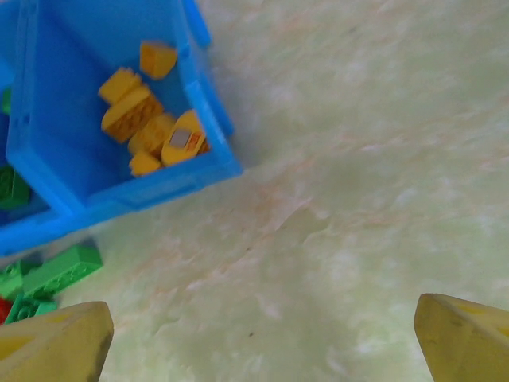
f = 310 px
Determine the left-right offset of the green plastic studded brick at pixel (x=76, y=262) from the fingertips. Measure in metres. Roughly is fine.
left by 0.17
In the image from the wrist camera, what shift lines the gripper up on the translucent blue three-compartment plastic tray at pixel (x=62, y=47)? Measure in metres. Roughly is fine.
left by 0.20 / up by 0.07
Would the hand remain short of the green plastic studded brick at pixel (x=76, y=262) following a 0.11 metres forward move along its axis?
Yes
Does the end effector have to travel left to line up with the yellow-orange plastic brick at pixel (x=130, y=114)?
Yes
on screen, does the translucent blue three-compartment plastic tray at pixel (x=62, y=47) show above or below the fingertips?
Above
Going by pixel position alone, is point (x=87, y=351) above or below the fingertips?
Below
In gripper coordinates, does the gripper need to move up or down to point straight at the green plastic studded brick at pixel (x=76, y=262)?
down
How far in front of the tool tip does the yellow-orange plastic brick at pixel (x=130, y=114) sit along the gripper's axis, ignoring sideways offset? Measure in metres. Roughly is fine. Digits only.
0.27
